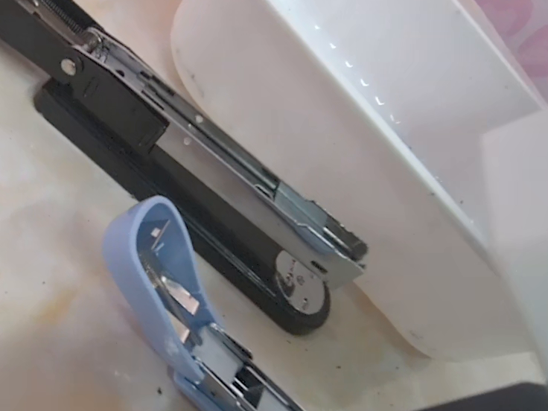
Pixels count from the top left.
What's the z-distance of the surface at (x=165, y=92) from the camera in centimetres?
19.8
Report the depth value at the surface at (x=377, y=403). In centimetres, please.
24.6
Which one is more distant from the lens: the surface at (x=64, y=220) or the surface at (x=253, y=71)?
surface at (x=253, y=71)
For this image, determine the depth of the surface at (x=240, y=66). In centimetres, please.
22.0
